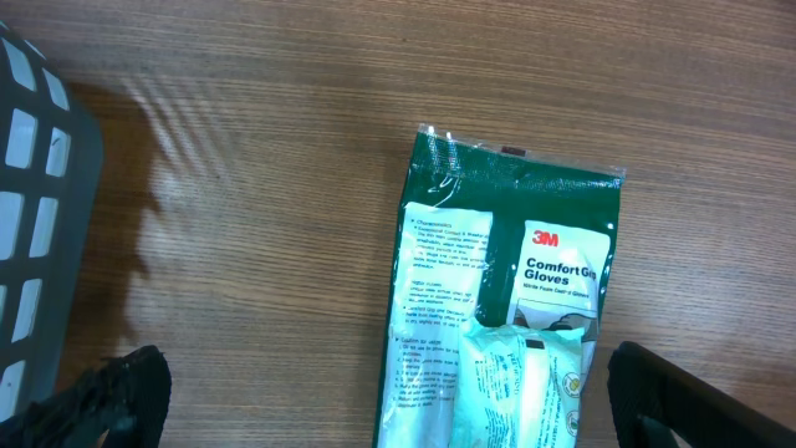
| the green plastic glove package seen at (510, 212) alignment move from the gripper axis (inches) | right: 2.5, down: 1.0 |
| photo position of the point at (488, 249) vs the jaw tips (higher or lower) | higher |
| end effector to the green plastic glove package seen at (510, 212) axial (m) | 0.144 |
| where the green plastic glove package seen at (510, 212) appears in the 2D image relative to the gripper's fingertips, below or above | above |
